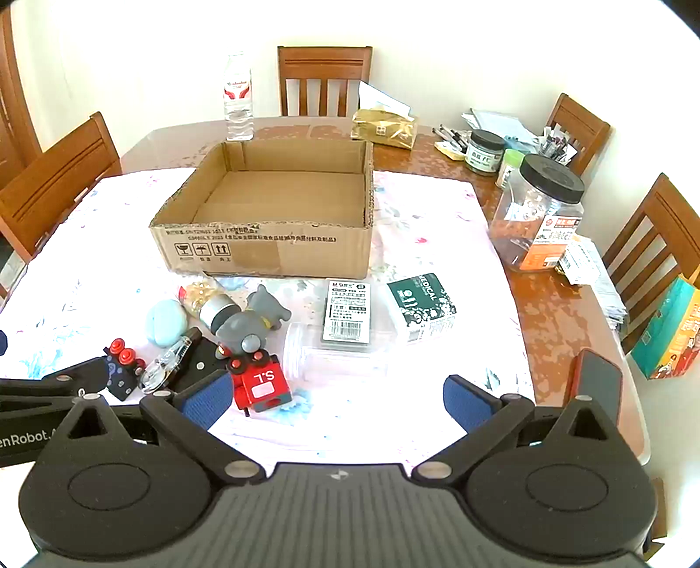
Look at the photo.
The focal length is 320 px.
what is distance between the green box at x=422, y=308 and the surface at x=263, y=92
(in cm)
136.0 cm
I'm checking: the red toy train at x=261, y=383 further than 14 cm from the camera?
Yes
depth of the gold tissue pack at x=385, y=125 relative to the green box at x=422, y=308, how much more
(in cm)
29.1 cm
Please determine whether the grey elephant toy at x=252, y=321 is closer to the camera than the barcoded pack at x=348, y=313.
Yes
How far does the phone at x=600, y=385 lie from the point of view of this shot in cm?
27.3 cm
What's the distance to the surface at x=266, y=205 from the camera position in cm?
45.0 cm
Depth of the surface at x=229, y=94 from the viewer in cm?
53.7 cm
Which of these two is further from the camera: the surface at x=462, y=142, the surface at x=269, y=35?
The surface at x=269, y=35
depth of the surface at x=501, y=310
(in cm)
35.3 cm
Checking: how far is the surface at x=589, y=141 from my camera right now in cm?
87.5 cm
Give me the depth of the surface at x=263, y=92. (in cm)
120.2 cm
